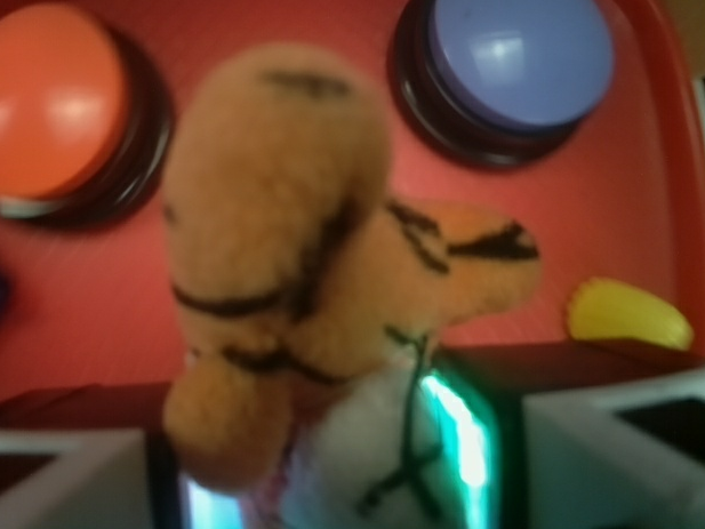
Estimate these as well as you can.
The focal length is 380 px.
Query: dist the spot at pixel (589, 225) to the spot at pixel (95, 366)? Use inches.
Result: 8.6 inches.
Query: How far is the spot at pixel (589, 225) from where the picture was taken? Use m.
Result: 0.168 meters.
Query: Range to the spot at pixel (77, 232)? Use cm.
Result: 14.0 centimeters.
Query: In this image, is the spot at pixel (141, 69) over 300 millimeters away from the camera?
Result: No.
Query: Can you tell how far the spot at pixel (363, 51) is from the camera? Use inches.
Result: 6.1 inches.
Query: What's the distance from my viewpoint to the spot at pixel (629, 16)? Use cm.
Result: 17.2 centimeters.
